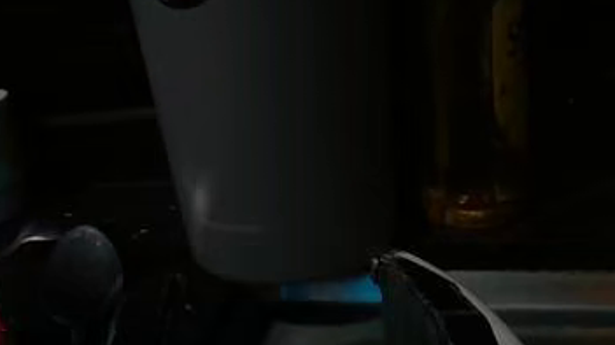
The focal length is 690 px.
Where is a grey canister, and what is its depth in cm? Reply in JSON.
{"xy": [260, 34], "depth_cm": 28.7}
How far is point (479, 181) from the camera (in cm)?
34.4
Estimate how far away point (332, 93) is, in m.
0.302
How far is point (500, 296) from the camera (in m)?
0.309
